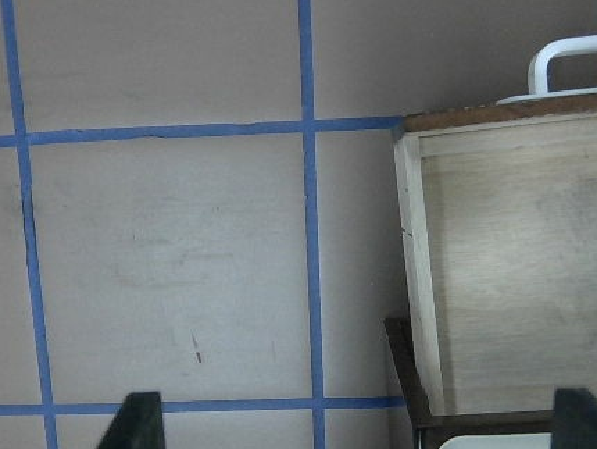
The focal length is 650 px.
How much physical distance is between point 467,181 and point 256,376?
10.10 inches

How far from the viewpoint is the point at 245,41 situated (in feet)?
1.71

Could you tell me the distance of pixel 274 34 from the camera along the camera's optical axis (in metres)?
0.52

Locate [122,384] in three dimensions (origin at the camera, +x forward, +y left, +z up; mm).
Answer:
(560, 151, -138)

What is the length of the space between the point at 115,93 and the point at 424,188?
0.886 feet

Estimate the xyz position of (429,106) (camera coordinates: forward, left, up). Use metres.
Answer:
(0.517, -0.104, 0.094)

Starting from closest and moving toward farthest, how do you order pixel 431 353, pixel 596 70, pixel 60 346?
pixel 431 353, pixel 596 70, pixel 60 346

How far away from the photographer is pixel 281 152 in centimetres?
52.9

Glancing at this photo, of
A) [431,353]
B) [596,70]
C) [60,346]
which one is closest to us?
[431,353]

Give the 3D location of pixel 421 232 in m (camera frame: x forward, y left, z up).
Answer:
(0.383, -0.073, -0.005)

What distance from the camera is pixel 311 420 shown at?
55.4 cm

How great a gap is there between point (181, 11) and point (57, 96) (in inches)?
4.81

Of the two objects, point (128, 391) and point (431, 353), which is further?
point (128, 391)

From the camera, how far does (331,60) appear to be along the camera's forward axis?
518mm

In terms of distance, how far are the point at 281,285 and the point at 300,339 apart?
0.161ft

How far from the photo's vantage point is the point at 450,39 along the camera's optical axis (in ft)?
1.67

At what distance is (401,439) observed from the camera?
41.9cm

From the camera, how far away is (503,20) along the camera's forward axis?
506 millimetres

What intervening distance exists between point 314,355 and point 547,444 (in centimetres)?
25.7

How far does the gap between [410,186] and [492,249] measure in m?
0.08

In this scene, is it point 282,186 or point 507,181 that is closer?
point 507,181

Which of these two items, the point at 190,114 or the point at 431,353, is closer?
the point at 431,353

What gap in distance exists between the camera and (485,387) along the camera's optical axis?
0.41 metres
